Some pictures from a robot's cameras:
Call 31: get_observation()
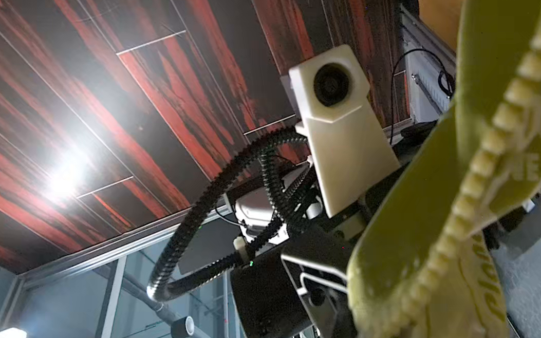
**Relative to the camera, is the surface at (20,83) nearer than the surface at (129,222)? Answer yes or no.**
Yes

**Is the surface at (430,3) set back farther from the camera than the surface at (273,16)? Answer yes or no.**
No

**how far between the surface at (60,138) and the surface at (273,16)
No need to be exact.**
About 417 mm

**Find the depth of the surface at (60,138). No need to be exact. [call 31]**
About 704 mm

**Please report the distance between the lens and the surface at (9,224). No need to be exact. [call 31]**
About 826 mm

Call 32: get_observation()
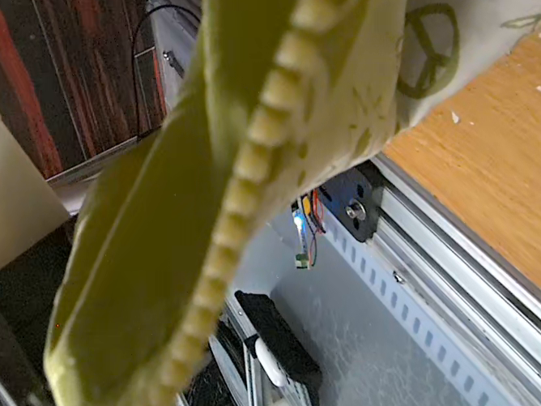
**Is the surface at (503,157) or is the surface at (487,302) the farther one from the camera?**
The surface at (487,302)

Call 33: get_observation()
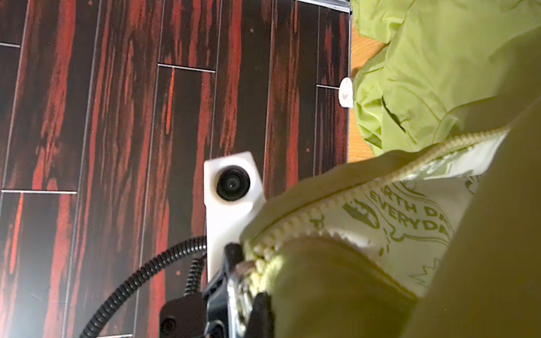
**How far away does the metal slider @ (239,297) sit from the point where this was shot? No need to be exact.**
About 120 mm

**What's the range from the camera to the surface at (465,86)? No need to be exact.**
About 401 mm

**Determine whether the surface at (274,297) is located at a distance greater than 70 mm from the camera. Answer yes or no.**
Yes

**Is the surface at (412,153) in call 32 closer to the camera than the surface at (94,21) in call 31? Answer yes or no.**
Yes

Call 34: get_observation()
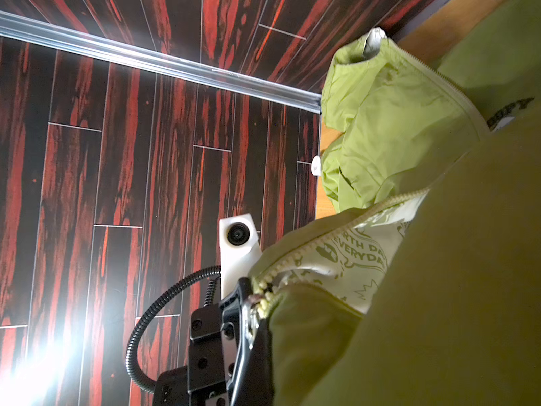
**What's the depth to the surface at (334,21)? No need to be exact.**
About 454 mm

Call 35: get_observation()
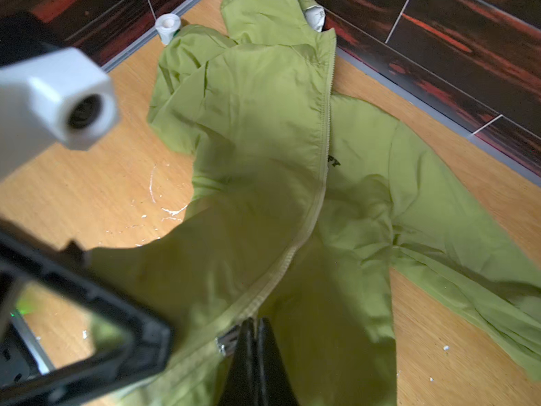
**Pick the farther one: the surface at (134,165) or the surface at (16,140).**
The surface at (134,165)

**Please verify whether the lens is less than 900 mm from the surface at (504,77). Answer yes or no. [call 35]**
Yes

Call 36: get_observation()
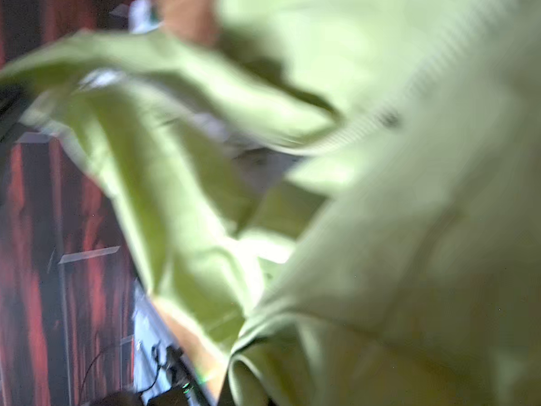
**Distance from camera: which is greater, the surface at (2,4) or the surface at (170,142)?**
The surface at (2,4)

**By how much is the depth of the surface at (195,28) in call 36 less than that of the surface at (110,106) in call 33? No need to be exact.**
240 mm

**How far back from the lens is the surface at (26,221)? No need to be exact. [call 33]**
About 623 mm

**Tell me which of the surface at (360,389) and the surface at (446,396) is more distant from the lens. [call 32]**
The surface at (360,389)

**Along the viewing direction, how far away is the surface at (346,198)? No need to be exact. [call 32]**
About 452 mm

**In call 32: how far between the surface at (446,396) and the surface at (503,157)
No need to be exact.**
About 214 mm

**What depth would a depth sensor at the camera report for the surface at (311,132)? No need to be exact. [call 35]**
About 392 mm

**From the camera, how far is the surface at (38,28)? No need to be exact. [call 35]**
About 90 mm

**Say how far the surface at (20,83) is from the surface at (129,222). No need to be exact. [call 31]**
About 346 mm

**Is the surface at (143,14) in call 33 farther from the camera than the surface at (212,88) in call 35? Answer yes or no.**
Yes

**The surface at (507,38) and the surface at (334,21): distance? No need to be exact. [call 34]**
About 294 mm

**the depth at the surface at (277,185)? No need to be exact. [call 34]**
About 753 mm

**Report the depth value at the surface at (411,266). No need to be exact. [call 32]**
About 436 mm

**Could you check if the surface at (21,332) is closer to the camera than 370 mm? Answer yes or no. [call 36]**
No

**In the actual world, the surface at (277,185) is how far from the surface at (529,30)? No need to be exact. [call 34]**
About 584 mm

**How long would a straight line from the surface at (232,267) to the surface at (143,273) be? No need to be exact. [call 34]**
About 537 mm

